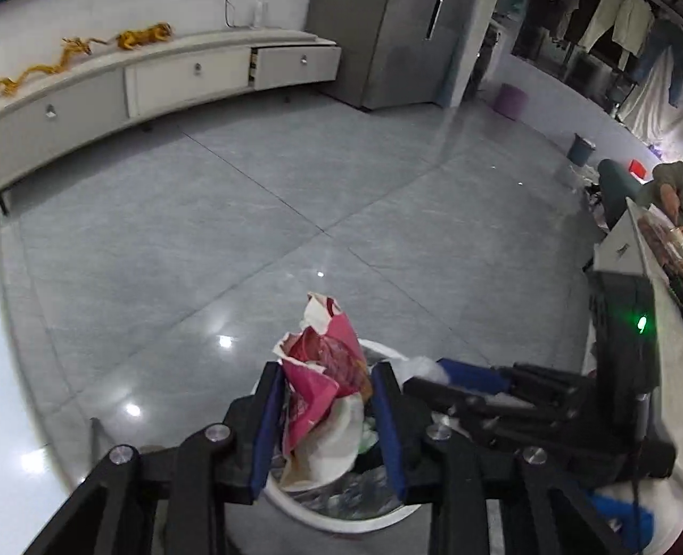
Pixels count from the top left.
Q: What is the depth value of the white trash bin at x=364, y=522?
(A) 115.0 centimetres
(B) 13.3 centimetres
(C) 27.3 centimetres
(D) 56.0 centimetres
A: C
Q: What is the depth value of pixel x=66, y=403?
(A) 92.2 centimetres
(B) 23.2 centimetres
(C) 46.2 centimetres
(D) 11.6 centimetres
A: C
Q: What is the depth value of the long white TV cabinet at x=146, y=80?
(A) 92.5 centimetres
(B) 181.8 centimetres
A: A
Q: What is the depth value of pixel x=308, y=548?
(A) 11.6 centimetres
(B) 6.1 centimetres
(C) 42.4 centimetres
(D) 22.2 centimetres
A: C
Q: What is the depth value of pixel x=143, y=154?
(A) 57.9 centimetres
(B) 190.8 centimetres
(C) 105.1 centimetres
A: C
Q: What is the depth value of pixel x=236, y=32?
(A) 216.4 centimetres
(B) 121.4 centimetres
A: B
Q: What's the camera depth reading for pixel x=280, y=176?
(A) 209.1 centimetres
(B) 110.4 centimetres
A: B
